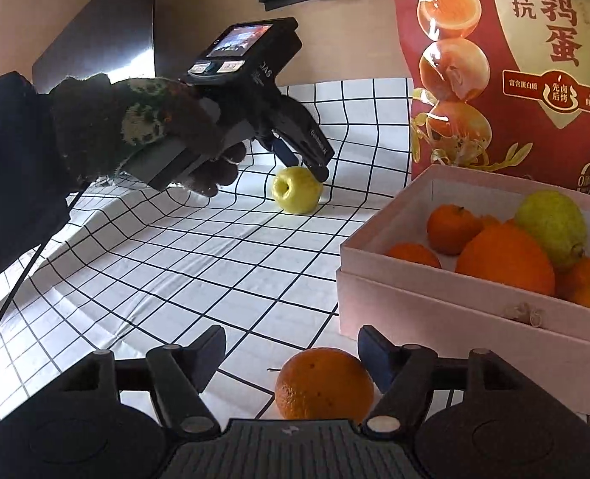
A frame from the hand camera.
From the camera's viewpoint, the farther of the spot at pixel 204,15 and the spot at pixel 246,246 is the spot at pixel 204,15.
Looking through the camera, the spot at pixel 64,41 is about 509 mm away.
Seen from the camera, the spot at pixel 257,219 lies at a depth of 403 mm.
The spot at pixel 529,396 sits 53 mm from the camera.
